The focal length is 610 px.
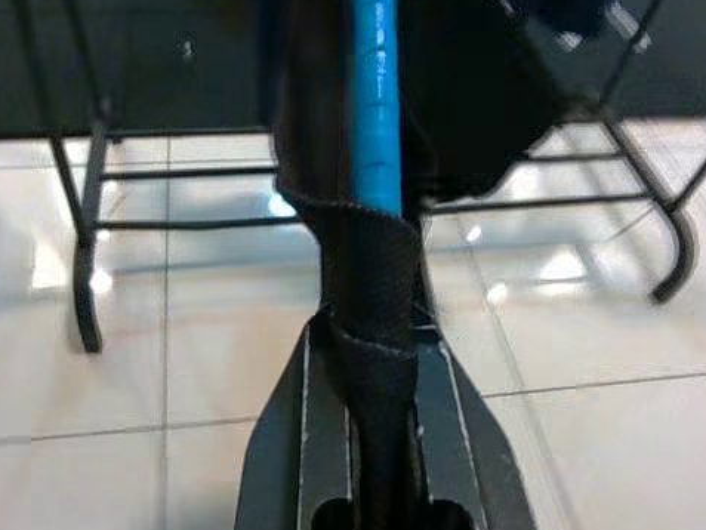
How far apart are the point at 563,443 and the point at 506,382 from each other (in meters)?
0.11

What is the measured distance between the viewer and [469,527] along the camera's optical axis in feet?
0.21

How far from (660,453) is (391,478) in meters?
0.98

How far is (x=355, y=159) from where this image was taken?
0.08 meters

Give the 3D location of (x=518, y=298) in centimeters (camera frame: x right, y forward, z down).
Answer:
(28.6, 106.8, 5.7)

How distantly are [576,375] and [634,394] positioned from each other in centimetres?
9.1

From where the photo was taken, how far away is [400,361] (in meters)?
0.07

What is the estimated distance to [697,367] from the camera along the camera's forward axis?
102.3 cm

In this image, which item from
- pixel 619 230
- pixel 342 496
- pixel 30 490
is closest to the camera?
pixel 342 496

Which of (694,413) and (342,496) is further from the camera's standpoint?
(694,413)

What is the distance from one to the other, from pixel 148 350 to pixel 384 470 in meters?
0.92

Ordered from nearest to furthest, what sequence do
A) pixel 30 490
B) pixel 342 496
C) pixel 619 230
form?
pixel 342 496, pixel 30 490, pixel 619 230

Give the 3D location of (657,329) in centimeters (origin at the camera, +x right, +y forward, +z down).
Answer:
(52.2, 106.8, 11.0)

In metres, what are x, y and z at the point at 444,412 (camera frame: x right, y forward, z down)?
(0.011, 0.072, 0.017)

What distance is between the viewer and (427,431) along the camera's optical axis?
0.229 feet

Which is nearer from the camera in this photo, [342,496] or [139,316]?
[342,496]

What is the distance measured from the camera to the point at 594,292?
3.632ft

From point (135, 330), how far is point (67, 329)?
0.11m

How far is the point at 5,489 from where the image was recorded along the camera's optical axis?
780 mm

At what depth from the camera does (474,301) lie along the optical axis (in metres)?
1.05

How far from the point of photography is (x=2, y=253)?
1.01 metres

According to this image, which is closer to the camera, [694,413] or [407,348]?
[407,348]

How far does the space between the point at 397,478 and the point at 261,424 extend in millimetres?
19
